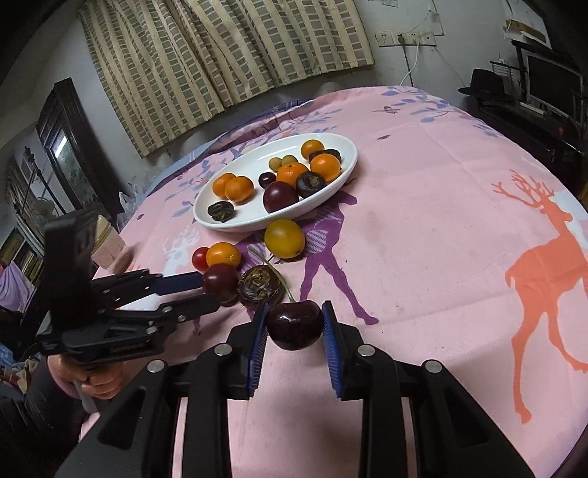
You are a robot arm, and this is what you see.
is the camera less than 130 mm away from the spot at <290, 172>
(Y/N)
N

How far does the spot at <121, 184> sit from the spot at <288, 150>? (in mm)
About 1657 mm

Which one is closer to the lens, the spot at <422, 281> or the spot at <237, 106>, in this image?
The spot at <422, 281>

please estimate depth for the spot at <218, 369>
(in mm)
About 66 mm

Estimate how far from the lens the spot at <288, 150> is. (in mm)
About 391 mm

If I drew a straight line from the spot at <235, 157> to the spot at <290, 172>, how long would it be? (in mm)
About 321 mm

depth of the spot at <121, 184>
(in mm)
About 1314 mm

